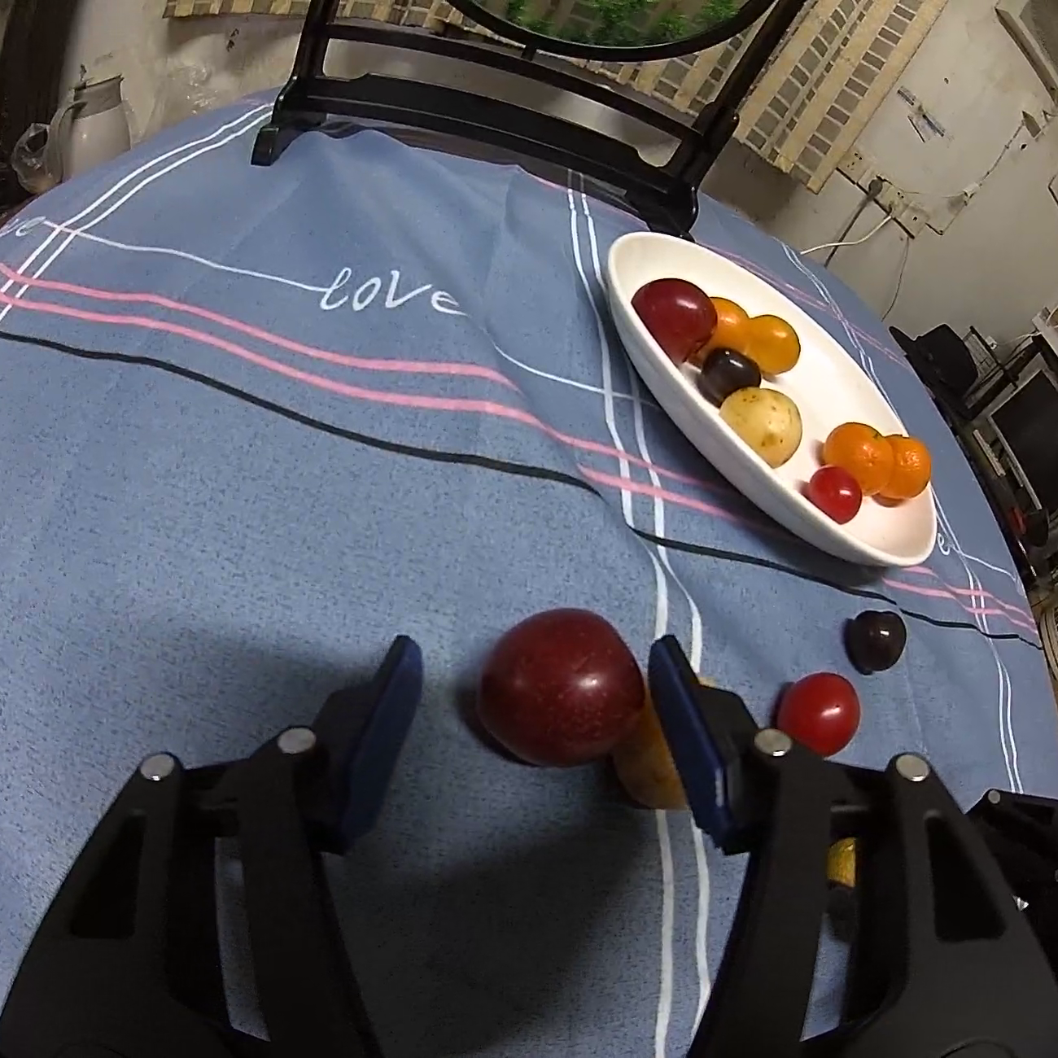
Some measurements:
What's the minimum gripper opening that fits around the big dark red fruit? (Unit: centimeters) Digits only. 3.7
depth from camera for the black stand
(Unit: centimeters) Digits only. 31.3
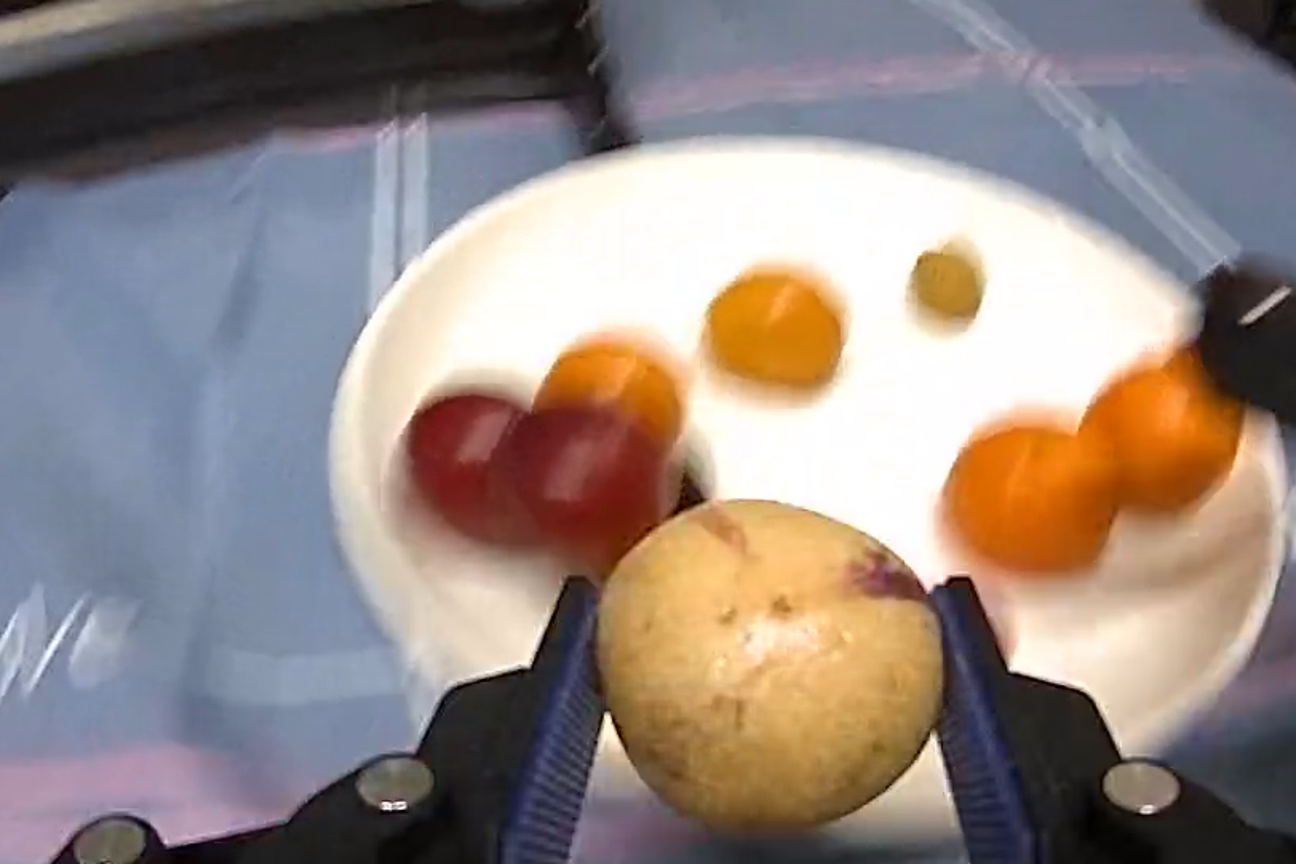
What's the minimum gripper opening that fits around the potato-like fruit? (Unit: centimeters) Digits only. 3.7
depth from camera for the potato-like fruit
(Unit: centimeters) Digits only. 9.6
